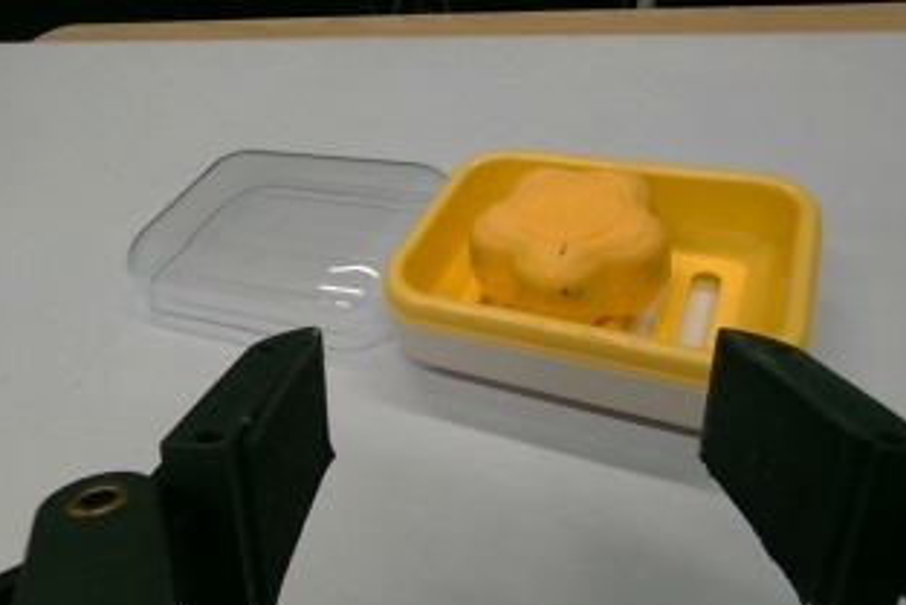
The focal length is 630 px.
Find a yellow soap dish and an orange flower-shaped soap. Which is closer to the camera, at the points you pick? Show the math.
Yellow soap dish: pixel (756, 273), depth ~ 21.7 cm
Orange flower-shaped soap: pixel (571, 238), depth ~ 18.8 cm
Compare the depths: 18.8 < 21.7
Closer: orange flower-shaped soap
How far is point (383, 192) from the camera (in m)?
0.303
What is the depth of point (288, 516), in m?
0.081
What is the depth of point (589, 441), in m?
0.195
